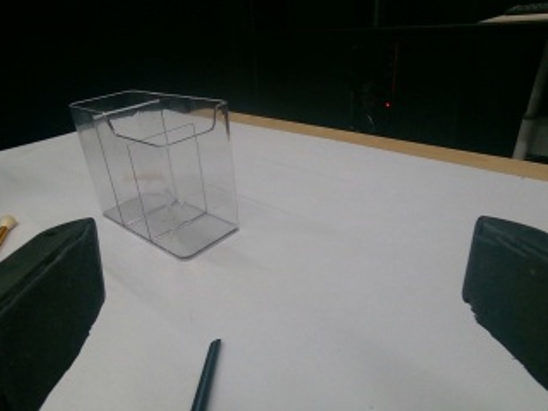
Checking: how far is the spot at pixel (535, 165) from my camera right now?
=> about 426 millimetres
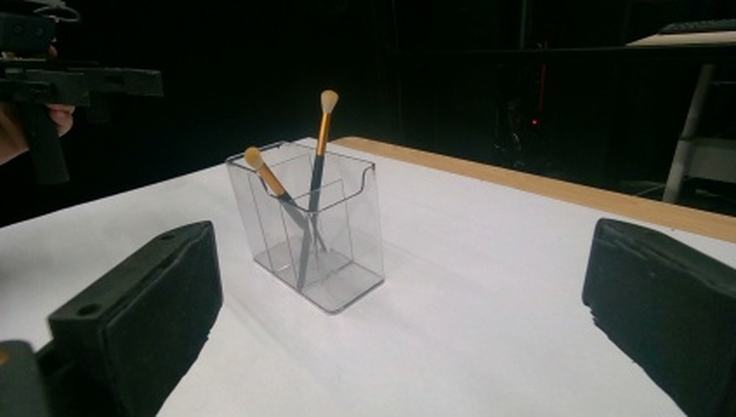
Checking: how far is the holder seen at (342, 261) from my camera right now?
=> about 273 millimetres
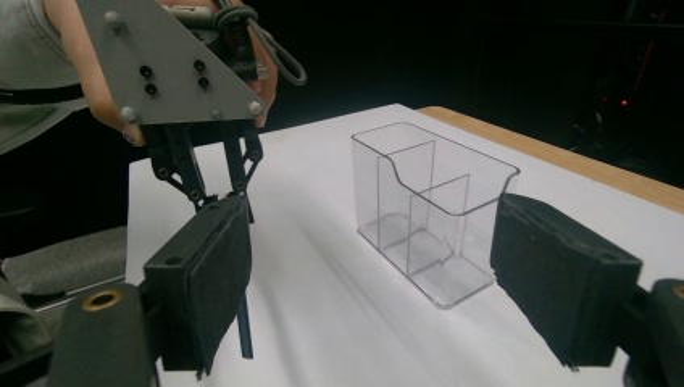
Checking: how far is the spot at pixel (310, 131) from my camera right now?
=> about 615 millimetres
